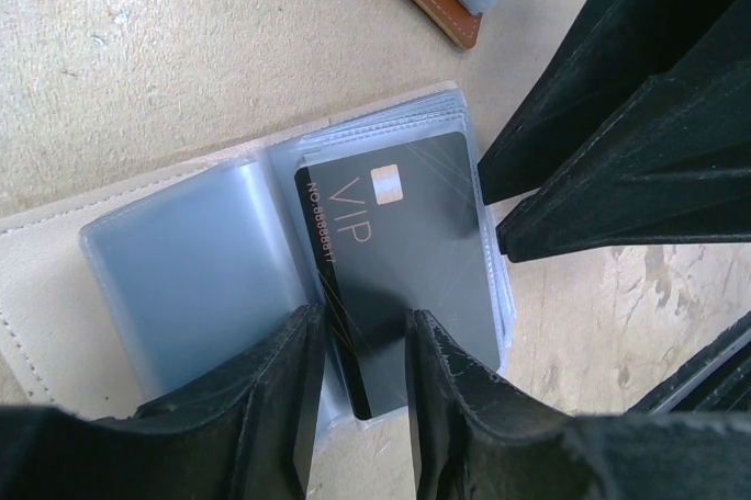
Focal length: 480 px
The axial distance from the jaws to the dark grey credit card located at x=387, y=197 is 0.026 metres.
The lateral offset of the dark grey credit card from the gripper fingertips is 0.007 metres right.
